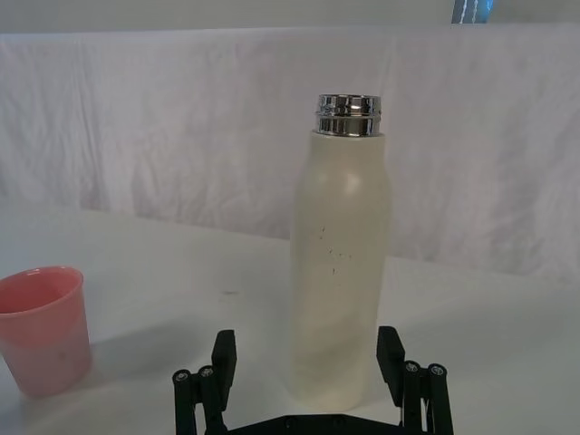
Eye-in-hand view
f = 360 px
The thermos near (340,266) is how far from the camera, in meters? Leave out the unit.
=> 0.217
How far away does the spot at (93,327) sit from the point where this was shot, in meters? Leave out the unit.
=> 0.356
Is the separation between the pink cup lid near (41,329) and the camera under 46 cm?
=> yes
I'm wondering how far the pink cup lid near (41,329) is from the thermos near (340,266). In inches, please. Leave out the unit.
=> 8.6
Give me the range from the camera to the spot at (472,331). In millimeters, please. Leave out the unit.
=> 357
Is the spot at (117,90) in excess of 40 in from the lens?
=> no
